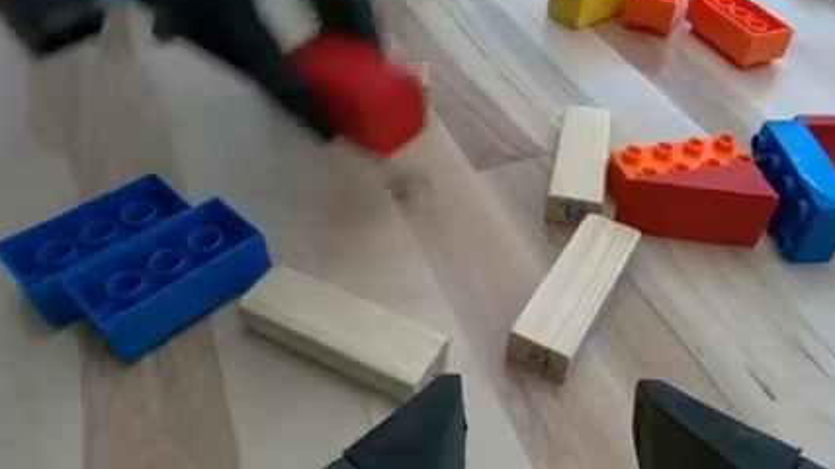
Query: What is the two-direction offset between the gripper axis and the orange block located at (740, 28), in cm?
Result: Right: 13.7 centimetres and up: 7.0 centimetres.
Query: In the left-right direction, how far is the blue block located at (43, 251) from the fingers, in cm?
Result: Left: 17.9 centimetres.
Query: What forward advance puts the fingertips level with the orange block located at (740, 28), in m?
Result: 0.321 metres.
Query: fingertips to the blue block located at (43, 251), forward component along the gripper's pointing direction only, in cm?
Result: 12.8 centimetres.
